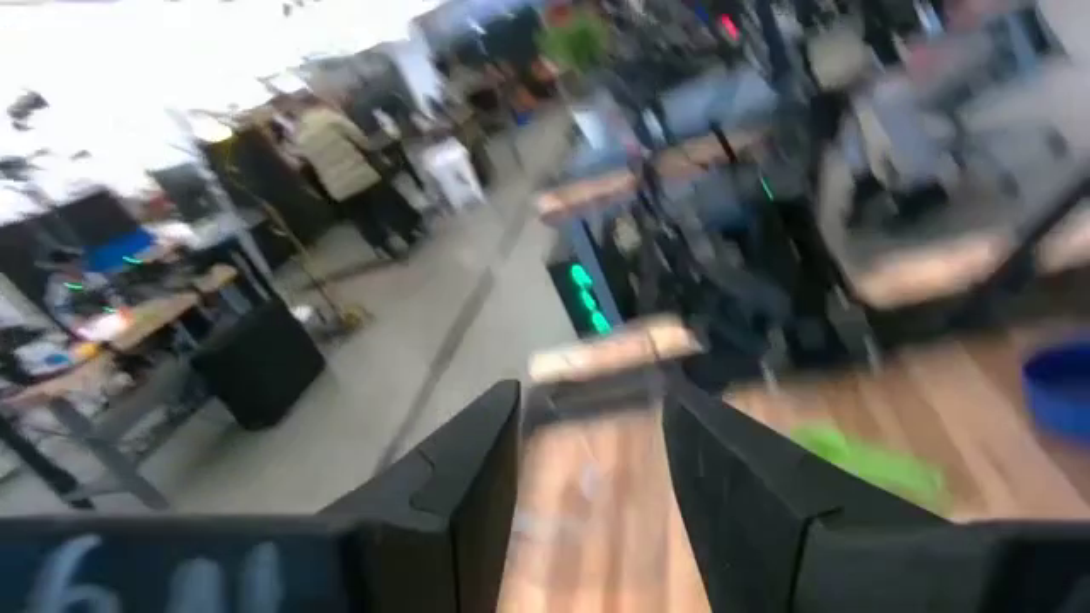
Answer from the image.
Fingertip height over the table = 14.7 inches.
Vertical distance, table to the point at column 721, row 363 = 5.9 inches.
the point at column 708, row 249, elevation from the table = 8.8 inches.
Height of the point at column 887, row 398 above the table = 0.0 inches.
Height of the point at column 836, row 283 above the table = 4.0 inches.
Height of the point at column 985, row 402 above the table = 0.0 inches.
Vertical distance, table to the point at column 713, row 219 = 9.7 inches.
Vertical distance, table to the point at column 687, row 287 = 8.2 inches.
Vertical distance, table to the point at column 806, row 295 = 3.9 inches.
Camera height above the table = 17.3 inches.
